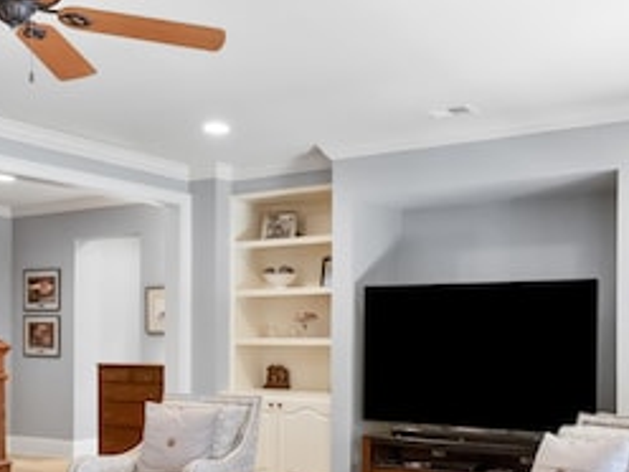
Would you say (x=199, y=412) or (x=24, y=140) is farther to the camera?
(x=24, y=140)

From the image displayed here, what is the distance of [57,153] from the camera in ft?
18.0

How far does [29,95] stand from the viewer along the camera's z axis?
15.2 feet

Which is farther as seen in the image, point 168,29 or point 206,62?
point 206,62

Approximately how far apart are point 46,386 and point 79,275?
1.17m

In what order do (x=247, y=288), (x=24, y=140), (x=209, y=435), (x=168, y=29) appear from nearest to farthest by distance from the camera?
(x=168, y=29), (x=209, y=435), (x=24, y=140), (x=247, y=288)

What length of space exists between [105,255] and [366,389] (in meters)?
4.08

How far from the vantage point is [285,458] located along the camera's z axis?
5734 mm

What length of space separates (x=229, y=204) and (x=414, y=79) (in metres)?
2.47

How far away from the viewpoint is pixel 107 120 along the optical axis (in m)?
5.11

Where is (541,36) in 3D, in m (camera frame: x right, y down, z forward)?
(0.96, -0.82, 3.54)

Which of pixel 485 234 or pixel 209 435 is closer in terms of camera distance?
pixel 209 435

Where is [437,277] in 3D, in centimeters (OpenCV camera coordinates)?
(86, 30, 565)

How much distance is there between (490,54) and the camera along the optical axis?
3.78m

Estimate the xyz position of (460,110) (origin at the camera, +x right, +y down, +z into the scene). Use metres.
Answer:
(0.82, -0.68, 4.64)

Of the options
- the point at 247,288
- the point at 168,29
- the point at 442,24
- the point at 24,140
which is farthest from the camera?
the point at 247,288

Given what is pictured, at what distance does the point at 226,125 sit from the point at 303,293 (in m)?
1.37

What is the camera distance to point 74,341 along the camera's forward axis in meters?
8.13

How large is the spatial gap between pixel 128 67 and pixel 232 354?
102 inches

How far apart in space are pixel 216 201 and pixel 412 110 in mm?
2066

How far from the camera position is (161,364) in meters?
7.57

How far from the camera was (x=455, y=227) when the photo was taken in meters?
5.64

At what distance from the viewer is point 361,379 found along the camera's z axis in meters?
5.41
